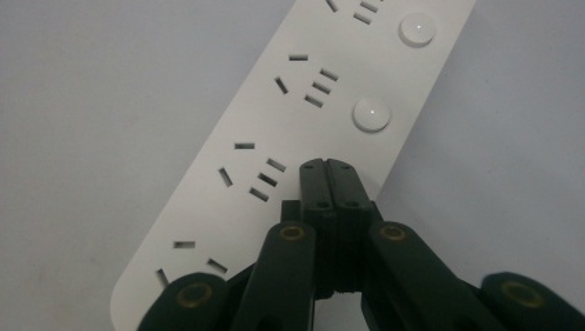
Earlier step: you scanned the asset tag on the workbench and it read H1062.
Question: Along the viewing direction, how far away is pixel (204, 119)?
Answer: 14.8 centimetres

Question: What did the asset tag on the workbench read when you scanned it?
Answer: The asset tag on the workbench read H1062.

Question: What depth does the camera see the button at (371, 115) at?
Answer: 11.5 centimetres

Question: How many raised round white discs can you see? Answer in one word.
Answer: Two

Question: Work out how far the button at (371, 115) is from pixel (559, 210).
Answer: 11.0 centimetres

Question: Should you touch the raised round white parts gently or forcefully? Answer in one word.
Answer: Gently

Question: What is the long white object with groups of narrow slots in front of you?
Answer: It is a power strip.

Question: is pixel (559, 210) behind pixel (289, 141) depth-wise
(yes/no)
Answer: Yes

